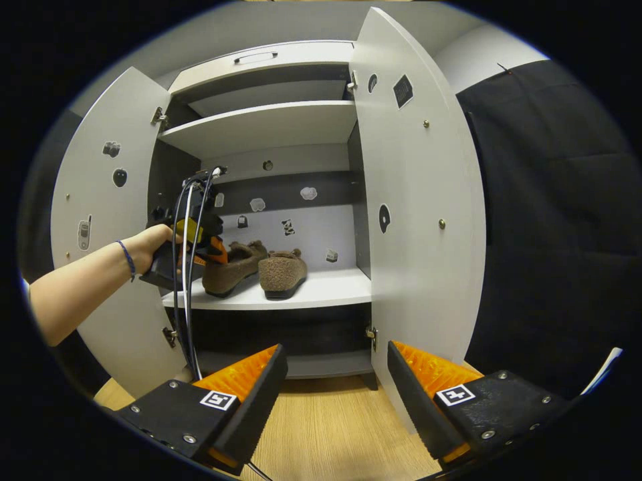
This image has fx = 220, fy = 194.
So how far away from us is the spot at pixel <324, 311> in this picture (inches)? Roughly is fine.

about 28 in

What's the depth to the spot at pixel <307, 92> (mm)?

about 531 mm

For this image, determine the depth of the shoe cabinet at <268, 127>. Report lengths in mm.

about 497 mm

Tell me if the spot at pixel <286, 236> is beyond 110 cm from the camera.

no

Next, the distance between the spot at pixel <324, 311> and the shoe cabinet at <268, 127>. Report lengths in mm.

about 683 mm

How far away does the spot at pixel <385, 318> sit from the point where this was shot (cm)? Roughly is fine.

about 33 cm

